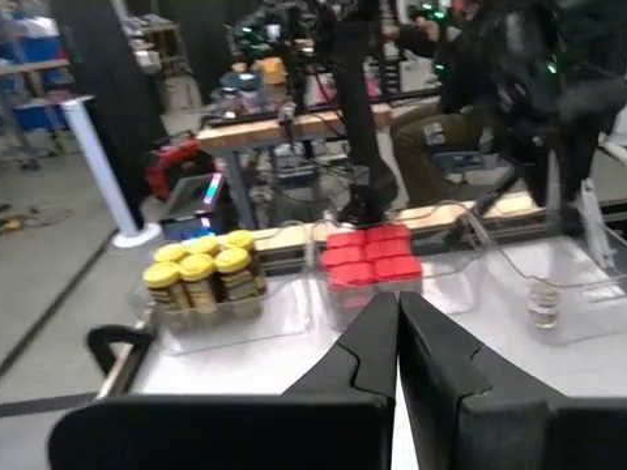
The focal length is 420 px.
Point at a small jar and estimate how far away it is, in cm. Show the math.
Location: (234, 259)
Edges: (229, 248), (244, 318)
Size in pixels = sqrt((244 - 229)^2 + (318 - 248)^2) = 72 px
Physical size ≈ 11.1 cm
Depth = focal length * physical size / size in pixels = 420 * 11.1 / 72 = 64.8 cm
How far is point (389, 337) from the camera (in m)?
0.077
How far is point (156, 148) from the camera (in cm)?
322.6
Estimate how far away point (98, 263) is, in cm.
259.7
